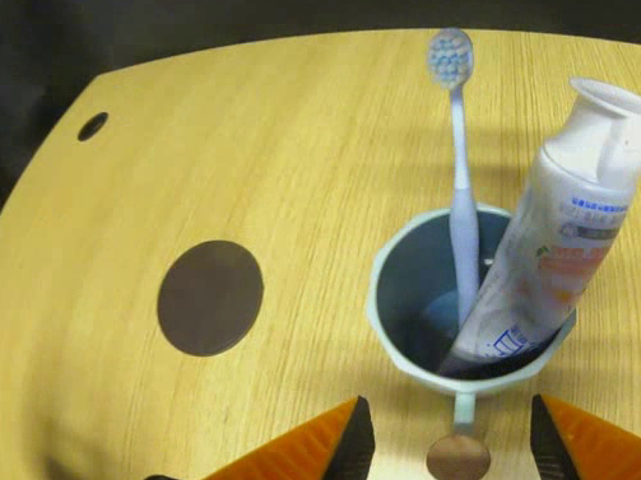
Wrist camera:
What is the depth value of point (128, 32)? It's about 47.6 cm away.
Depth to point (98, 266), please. That's 37.7 cm.
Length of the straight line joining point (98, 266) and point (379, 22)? Roughly 42.4 cm.
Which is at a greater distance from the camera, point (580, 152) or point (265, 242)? The more distant is point (265, 242).
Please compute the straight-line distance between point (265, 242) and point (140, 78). approx 45.9 cm
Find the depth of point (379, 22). 40.3 cm or so.
